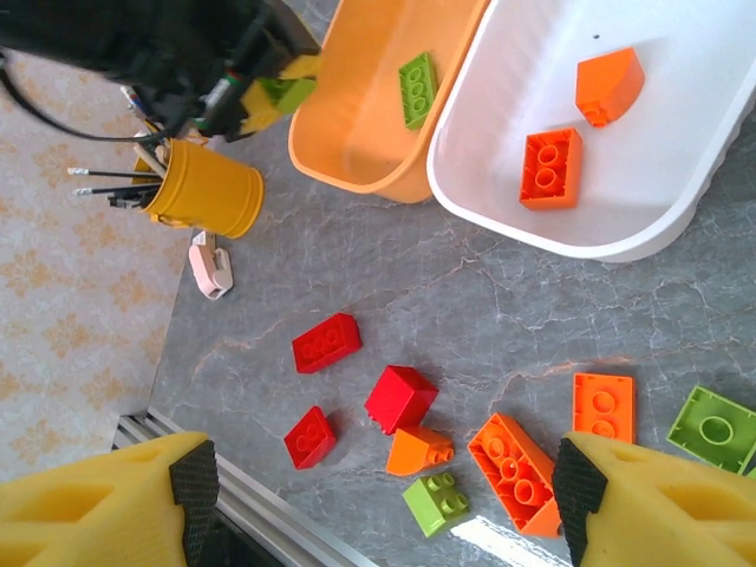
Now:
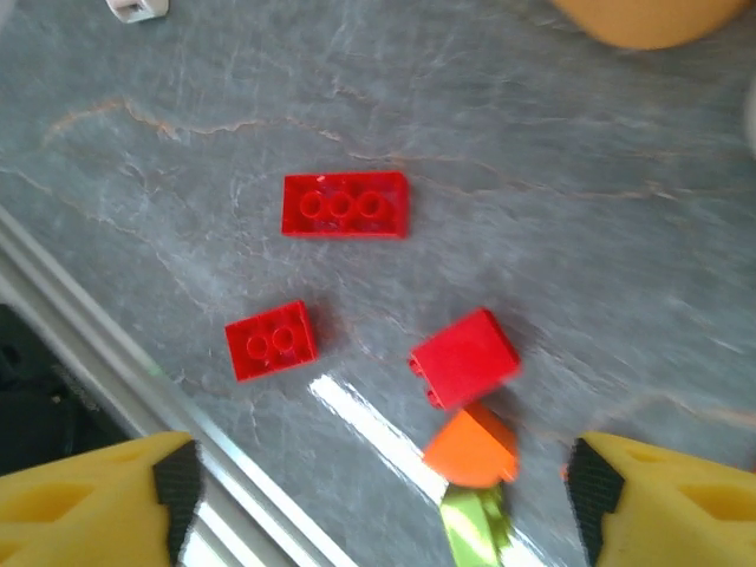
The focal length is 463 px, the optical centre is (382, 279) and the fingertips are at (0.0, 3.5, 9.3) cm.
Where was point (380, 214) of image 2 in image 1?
[336, 340]
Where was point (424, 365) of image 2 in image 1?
[372, 411]
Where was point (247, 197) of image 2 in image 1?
[286, 363]
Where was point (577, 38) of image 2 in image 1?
[403, 206]
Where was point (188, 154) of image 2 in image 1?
[256, 353]
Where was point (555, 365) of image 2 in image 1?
[456, 384]
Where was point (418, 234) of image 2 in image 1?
[367, 342]
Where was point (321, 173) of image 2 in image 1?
[308, 331]
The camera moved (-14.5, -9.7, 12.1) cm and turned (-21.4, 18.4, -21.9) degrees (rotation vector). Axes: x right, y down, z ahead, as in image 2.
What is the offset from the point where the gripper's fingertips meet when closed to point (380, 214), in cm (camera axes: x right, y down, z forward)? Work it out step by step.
In image 1: (336, 340)
Lens distortion: small
Corrected for the turn = (336, 340) rotated by (21.4, -18.4, 21.9) degrees = (186, 109)
Disparity in x = 186 - 380 = -194 px
Pixels from centre = 186 - 382 = -196 px
Depth = (focal length * move right - pixels from centre * move ahead) / disparity = (463 * (-14.5) - (-196) * 12.1) / (-194) = (-6713.5 - (-2371.6)) / (-194) = -4341.9 / (-194) = 22.4 cm
Right of the camera = (x - centre x) * depth / focal length = (380 - 382) * 22.4 / 463 = -0.1 cm
Down from the camera = (y - centre y) * depth / focal length = (214 - 279) * 22.4 / 463 = -3.1 cm
From the fingertips = (right, down, depth) - fingertips = (-0.1, -3.1, 22.4) - (0.0, 3.5, 9.3) = (-0.1, -6.6, 13.1) cm
Would closing now pinch that exact spot? no
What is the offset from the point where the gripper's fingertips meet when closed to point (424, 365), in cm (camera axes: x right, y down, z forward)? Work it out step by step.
In image 1: (372, 411)
Lens distortion: small
Corrected for the turn = (372, 411) rotated by (21.4, -18.4, 21.9) degrees = (203, 197)
Disparity in x = 203 - 424 = -221 px
Pixels from centre = 203 - 382 = -179 px
Depth = (focal length * move right - pixels from centre * move ahead) / disparity = (463 * (-14.5) - (-179) * 12.1) / (-221) = (-6713.5 - (-2165.9)) / (-221) = -4547.6 / (-221) = 20.6 cm
Right of the camera = (x - centre x) * depth / focal length = (424 - 382) * 20.6 / 463 = 1.9 cm
Down from the camera = (y - centre y) * depth / focal length = (365 - 279) * 20.6 / 463 = 3.8 cm
From the fingertips = (right, down, depth) - fingertips = (1.9, 3.8, 20.6) - (0.0, 3.5, 9.3) = (1.9, 0.3, 11.3) cm
Would closing now pinch that exact spot? no
